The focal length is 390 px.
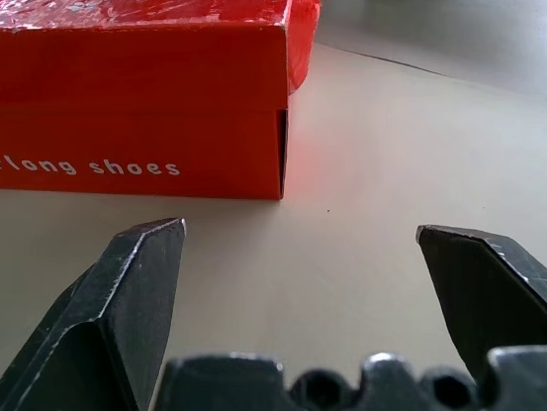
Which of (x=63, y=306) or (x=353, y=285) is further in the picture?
(x=353, y=285)

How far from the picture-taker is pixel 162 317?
0.266ft

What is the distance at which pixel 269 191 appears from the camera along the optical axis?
0.180 metres

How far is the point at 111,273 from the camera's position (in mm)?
67

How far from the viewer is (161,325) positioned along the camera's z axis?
80mm

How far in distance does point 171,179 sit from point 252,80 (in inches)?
2.67

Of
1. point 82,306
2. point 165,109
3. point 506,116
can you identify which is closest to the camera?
point 82,306

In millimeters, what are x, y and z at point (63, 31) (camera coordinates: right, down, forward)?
(-70, -58, 130)

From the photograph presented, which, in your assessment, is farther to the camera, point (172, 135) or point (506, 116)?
point (506, 116)

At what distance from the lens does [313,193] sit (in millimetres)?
185

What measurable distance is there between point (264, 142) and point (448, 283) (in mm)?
90

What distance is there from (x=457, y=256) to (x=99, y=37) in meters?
0.127

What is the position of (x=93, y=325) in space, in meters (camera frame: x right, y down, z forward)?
(-0.027, 0.018, 0.057)

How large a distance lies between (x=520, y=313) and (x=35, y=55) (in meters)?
0.158

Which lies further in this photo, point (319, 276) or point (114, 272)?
point (319, 276)

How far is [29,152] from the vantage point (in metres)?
0.170

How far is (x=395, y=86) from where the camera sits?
0.242 meters

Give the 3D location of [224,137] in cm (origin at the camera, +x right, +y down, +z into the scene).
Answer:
(-1.9, -2.7, 15.3)

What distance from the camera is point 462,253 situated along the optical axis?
81mm

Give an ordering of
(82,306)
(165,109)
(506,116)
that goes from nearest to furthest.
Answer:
(82,306) → (165,109) → (506,116)

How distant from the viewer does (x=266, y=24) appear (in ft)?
0.397
